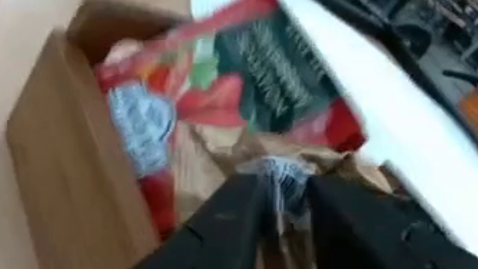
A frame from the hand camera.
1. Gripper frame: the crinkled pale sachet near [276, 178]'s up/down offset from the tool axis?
7 millimeters up
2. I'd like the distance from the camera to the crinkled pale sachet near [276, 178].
Approximately 97 millimeters
